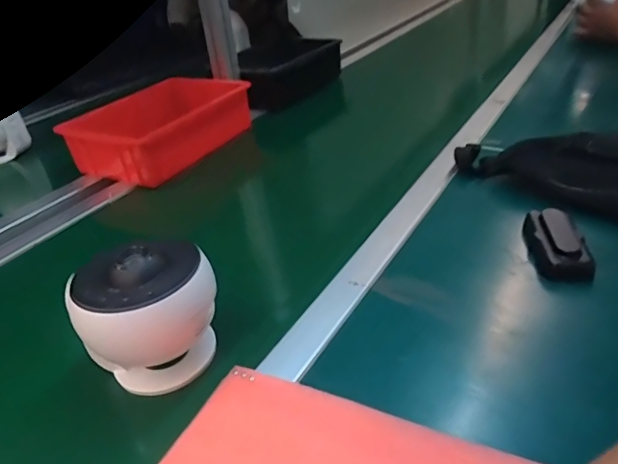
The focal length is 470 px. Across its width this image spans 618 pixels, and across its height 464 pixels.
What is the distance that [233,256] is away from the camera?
1113mm

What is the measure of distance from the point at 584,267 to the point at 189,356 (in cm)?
38.9

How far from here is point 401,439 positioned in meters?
0.339

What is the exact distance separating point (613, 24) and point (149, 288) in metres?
1.418

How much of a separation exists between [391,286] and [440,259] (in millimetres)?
75

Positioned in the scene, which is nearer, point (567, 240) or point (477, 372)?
point (477, 372)

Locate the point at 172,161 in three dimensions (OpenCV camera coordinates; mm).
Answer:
(-223, -114, 772)

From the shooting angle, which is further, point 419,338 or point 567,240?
point 567,240

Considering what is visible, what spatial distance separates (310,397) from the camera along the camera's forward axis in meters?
0.370

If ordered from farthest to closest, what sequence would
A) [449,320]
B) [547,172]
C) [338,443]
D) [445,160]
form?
[445,160]
[547,172]
[449,320]
[338,443]

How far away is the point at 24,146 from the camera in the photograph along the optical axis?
938 millimetres

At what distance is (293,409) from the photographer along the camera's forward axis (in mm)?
363

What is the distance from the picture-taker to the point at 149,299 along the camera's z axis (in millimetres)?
364

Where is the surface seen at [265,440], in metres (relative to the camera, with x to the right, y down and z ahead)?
(-0.031, 0.151, 0.342)

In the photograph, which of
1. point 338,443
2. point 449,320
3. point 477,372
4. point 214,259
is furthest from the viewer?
point 214,259

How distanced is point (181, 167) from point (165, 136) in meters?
0.063

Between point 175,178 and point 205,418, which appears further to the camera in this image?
point 175,178

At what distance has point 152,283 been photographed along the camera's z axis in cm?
37.5

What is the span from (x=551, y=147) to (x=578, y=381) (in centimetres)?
35.3

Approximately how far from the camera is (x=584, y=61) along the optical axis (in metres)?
1.205

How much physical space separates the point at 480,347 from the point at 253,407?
205 millimetres

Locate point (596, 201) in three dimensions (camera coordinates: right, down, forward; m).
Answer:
(0.336, -0.035, 0.553)

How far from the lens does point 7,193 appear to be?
96.2cm
